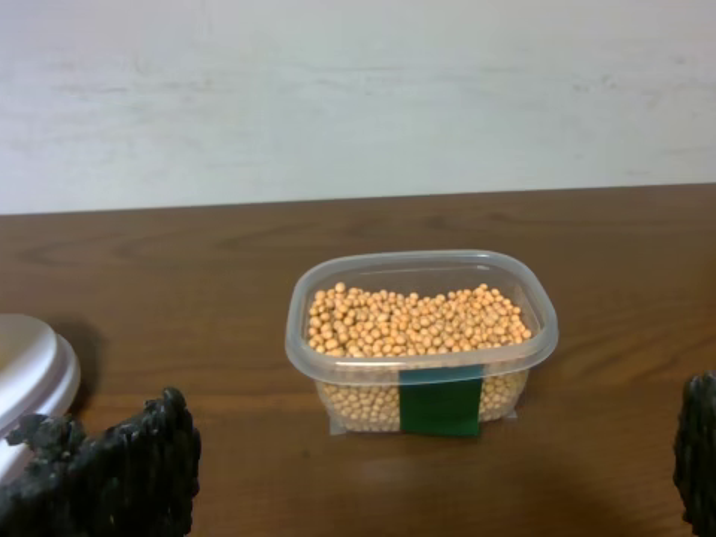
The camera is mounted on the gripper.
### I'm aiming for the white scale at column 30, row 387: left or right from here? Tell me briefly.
From what I can see, left.

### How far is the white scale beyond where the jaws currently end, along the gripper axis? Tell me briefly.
Roughly 15.5 cm.

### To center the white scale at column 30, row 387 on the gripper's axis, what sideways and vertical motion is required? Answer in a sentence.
Move 23.5 cm left and 11.2 cm down.

